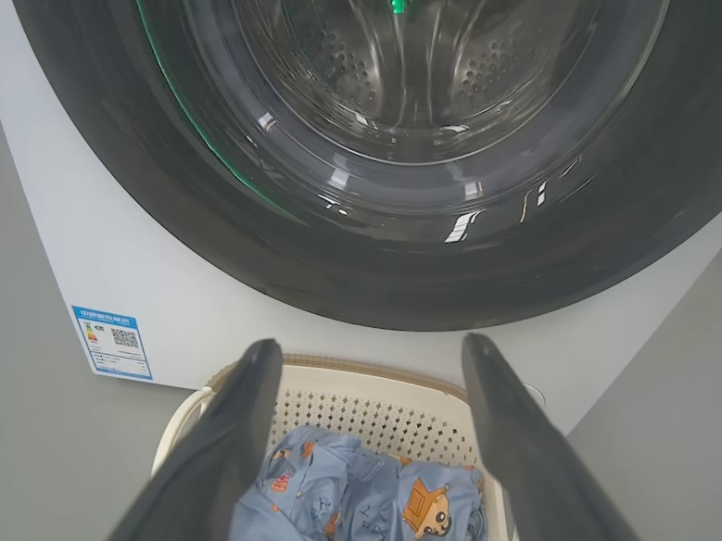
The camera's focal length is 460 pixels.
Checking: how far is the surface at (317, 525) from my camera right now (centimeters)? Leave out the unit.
39.7
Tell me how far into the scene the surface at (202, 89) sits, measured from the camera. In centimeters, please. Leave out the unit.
32.4
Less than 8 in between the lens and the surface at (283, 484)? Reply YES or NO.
NO
